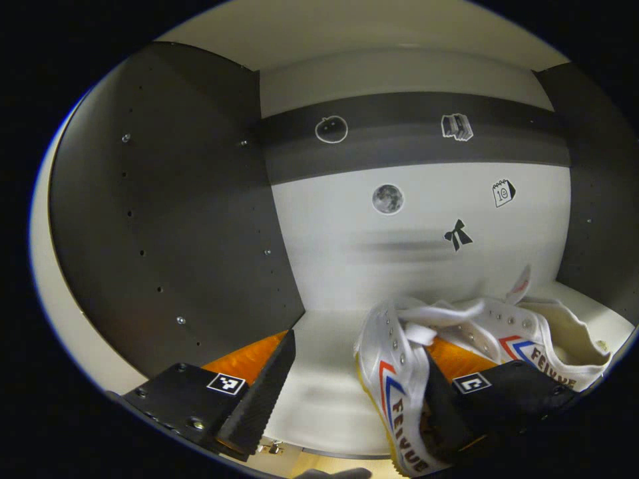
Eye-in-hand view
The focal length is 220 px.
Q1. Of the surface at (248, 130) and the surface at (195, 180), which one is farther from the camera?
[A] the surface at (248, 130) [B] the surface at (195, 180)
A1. A

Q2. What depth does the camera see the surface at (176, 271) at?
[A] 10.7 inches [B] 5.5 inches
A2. B

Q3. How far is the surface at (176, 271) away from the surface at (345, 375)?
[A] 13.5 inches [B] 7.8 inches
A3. B

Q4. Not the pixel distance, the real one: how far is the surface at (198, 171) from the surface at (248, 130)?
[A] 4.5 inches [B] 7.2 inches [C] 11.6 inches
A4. A

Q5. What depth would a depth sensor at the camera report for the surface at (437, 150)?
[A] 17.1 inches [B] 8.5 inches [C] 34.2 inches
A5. B

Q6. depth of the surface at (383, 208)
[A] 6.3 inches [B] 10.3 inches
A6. B

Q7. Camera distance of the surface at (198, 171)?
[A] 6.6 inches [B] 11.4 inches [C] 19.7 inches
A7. A

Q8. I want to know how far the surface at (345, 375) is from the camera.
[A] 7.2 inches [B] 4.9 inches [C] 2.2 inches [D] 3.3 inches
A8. A

